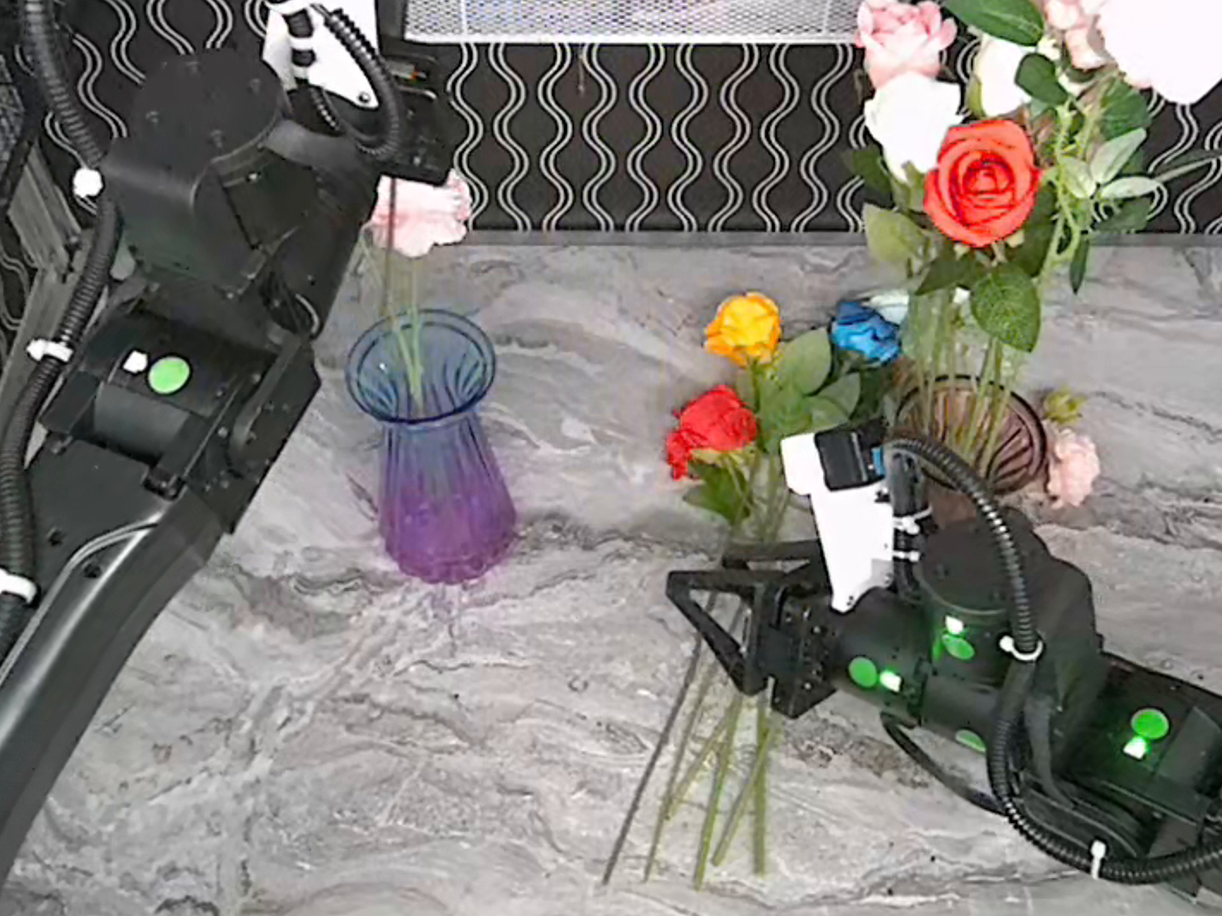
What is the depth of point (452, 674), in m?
0.954
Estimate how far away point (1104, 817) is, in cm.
54.6
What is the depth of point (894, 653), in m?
0.628
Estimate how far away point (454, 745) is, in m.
0.915
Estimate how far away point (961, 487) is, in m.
0.520
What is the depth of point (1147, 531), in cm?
102.8
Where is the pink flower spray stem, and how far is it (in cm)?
(1008, 129), 63.5 cm
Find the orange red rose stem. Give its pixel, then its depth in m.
(983, 179), 0.636 m
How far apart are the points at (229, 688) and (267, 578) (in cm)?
9.0
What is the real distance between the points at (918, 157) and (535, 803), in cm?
51.0
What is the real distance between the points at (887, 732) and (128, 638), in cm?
37.9
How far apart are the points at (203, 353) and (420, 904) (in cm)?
50.4
